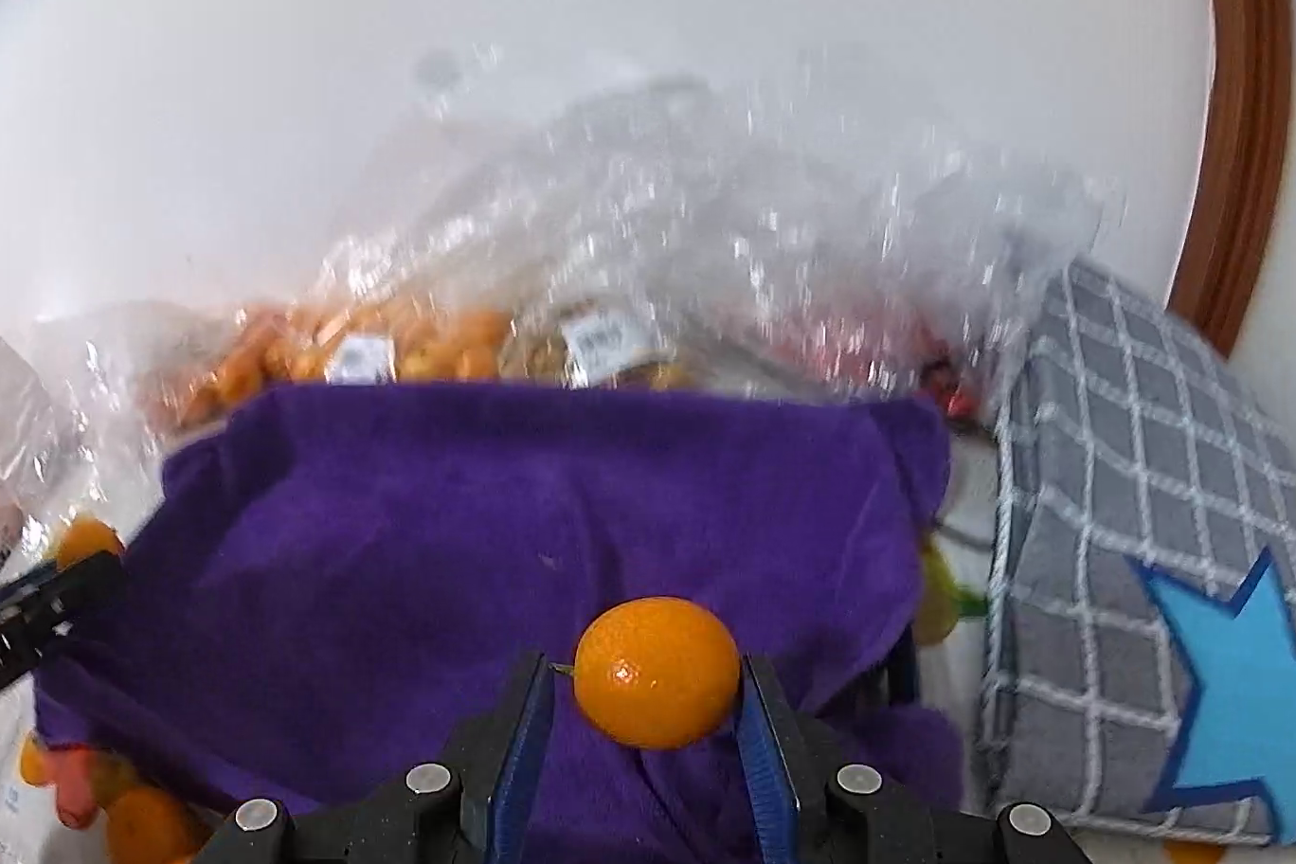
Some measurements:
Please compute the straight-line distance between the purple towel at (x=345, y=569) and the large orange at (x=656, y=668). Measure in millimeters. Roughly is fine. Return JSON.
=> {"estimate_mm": 179}
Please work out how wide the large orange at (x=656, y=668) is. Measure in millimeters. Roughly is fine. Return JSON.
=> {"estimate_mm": 33}
